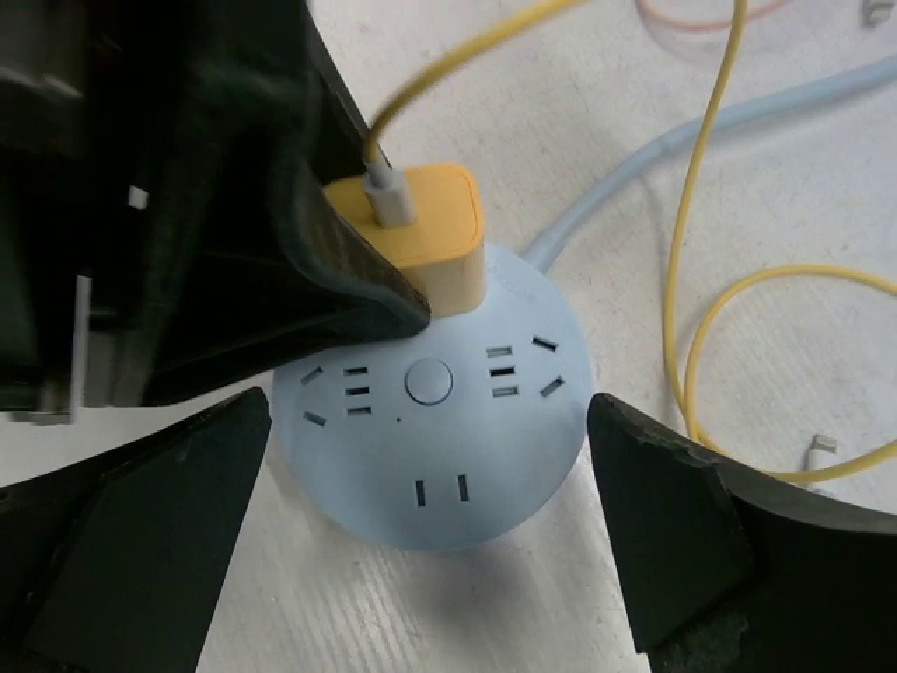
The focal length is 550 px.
What forward distance along the tool axis separates the fingertips from the white connector at (387, 189)?
[A] 5.8 cm
[B] 9.2 cm
[C] 3.7 cm
[D] 2.3 cm
Answer: D
Is the yellow plug within a radius of 6 cm around the gripper fingertips?
[A] Yes
[B] No
Answer: A
Is the gripper's aim off the white connector at (387, 189) by no more than 3 cm?
[A] No
[B] Yes
Answer: A
